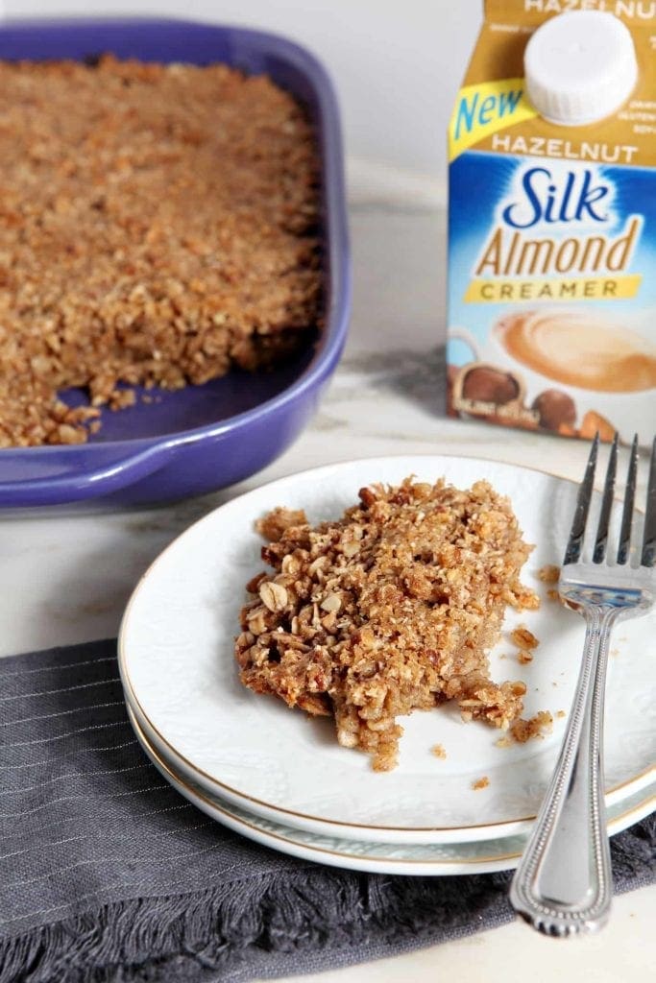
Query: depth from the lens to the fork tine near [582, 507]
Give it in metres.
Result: 0.552
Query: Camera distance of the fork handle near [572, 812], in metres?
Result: 0.452
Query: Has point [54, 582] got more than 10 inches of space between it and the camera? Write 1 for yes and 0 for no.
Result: 1
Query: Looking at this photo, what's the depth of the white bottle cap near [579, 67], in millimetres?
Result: 555
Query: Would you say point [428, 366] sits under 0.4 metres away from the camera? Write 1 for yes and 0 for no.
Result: 0
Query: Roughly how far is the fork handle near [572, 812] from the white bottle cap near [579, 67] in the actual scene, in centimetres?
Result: 23.5
